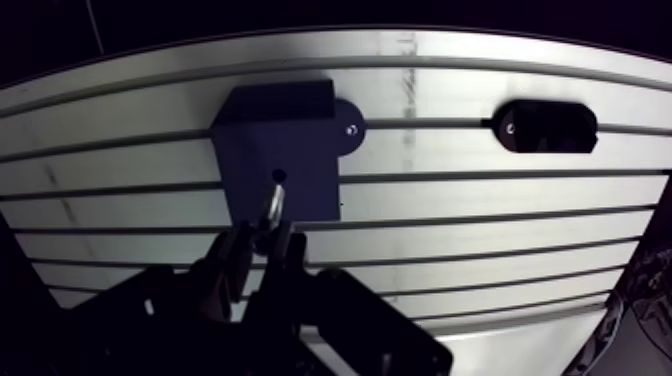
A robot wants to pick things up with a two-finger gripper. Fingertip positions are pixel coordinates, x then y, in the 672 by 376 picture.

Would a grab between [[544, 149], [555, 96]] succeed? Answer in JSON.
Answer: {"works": true}

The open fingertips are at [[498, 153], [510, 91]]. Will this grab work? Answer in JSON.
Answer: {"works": false, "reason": "slips"}

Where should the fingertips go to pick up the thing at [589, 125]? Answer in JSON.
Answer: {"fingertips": [[530, 162], [550, 95]]}

